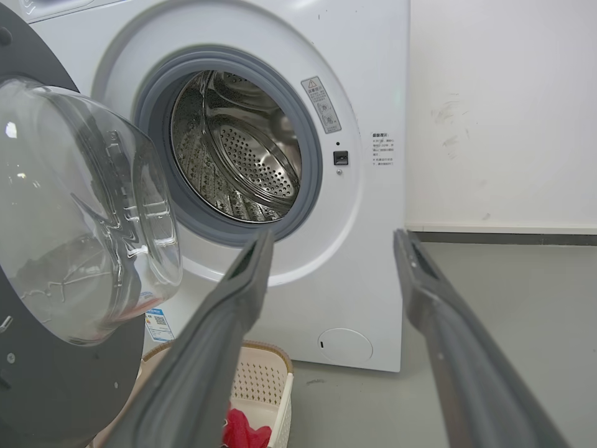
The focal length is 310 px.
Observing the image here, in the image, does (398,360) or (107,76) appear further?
(398,360)

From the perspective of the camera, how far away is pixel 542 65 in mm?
766

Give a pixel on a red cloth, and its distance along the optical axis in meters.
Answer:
(244, 430), 0.540 meters

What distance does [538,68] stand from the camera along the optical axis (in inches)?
30.41

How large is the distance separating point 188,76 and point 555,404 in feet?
2.92

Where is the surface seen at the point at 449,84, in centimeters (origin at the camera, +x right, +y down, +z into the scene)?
(44.5, -41.4, 85.5)

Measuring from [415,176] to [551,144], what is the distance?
41.3cm

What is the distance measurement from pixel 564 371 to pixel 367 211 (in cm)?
57.7

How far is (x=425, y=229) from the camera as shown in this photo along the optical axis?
107.2 cm

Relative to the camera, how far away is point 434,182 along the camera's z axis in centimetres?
99.6

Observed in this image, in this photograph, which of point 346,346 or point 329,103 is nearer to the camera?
point 329,103

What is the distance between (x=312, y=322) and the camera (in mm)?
618

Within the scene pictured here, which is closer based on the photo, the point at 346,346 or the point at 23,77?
the point at 23,77

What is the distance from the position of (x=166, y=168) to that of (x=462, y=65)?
82.9 centimetres

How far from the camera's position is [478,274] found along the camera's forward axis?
90.5cm

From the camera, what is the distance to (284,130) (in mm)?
854

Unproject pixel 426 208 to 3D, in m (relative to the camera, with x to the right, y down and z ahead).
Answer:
(0.453, -0.055, 1.044)

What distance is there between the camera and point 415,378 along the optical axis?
63.7 centimetres
